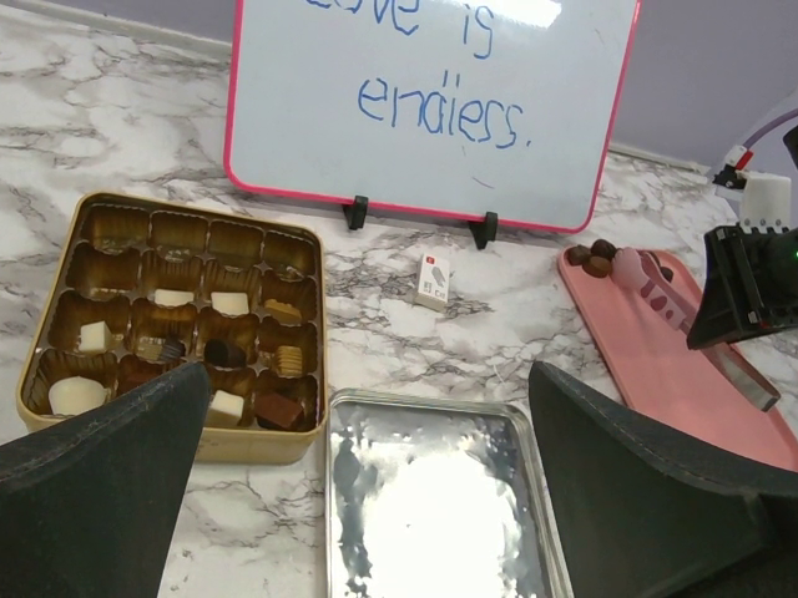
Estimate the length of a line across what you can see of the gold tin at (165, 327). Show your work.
Physical size ≈ 18.2 cm
Edge pixels: (45, 306), (324, 356)
Apparent size = √((324 − 45)² + (356 − 306)²) = 283 px
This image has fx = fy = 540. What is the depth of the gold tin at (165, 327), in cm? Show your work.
Distance = focal length × physical size ÷ apparent size = 540 × 18.2 ÷ 283 = 34.7 cm
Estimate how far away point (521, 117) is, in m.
0.574
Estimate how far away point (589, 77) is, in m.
0.588
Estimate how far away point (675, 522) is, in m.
0.074
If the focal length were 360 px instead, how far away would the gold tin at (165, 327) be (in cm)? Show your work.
Distance = focal length × physical size ÷ apparent size = 360 × 18.2 ÷ 283 = 23.2 cm
